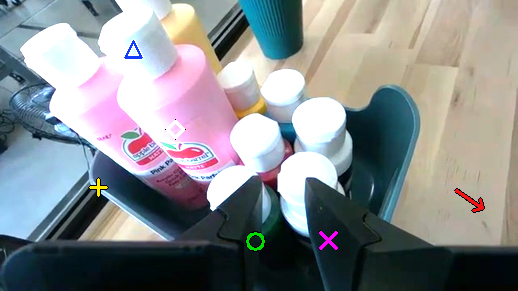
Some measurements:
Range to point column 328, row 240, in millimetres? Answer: Roughly 78 mm.
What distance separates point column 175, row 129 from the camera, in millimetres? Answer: Roughly 129 mm.
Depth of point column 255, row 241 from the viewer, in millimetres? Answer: Roughly 85 mm.
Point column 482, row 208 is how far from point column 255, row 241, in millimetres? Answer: Roughly 183 mm.
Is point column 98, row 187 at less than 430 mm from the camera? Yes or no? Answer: Yes.
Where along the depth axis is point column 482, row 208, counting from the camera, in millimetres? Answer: Roughly 180 mm.
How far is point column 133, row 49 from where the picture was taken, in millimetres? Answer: Roughly 106 mm.
